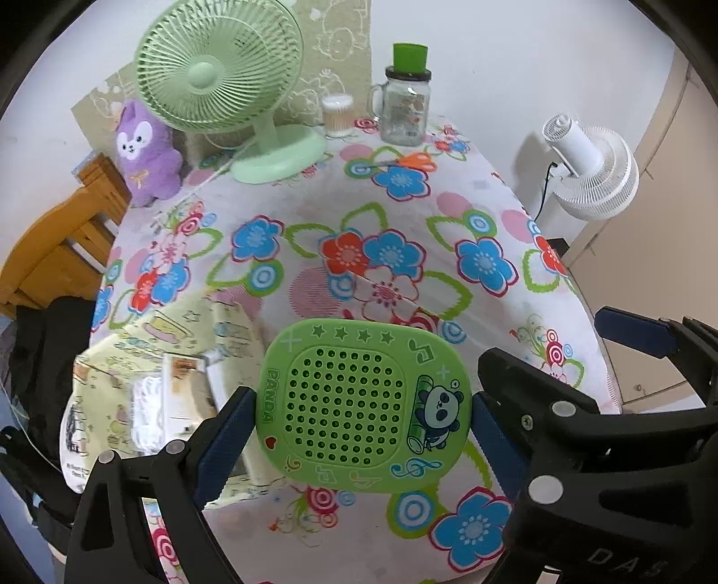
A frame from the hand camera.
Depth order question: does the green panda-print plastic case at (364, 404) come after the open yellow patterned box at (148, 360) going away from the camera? no
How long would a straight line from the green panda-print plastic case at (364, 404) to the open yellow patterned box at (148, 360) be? 23.7 cm
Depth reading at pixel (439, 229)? 32.7 cm
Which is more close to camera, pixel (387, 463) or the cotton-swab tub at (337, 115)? pixel (387, 463)
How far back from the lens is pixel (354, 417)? 10.4 cm
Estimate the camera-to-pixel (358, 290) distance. 29.2 cm
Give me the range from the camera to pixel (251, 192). 37.1 cm
